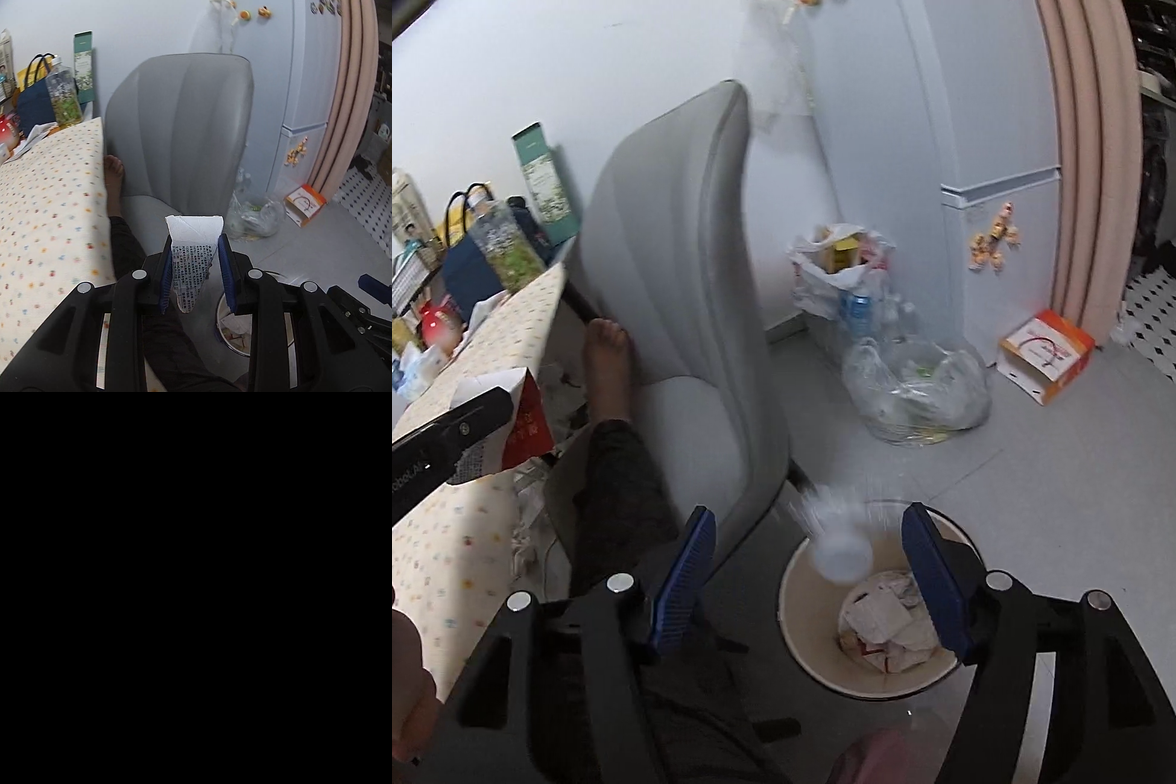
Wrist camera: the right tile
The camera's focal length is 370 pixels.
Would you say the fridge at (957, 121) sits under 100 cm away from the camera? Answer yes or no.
yes
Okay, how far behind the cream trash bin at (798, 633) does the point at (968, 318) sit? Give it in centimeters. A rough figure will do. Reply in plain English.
About 45 cm further away.
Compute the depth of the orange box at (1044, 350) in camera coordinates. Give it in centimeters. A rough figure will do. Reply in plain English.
I'd say 85 cm.
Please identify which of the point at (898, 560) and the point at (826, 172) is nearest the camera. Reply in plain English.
It looks like the point at (898, 560) is nearer.
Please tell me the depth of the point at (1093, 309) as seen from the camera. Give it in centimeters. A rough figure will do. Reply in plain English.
Looks like 79 cm.
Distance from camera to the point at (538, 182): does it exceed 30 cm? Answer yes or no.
yes
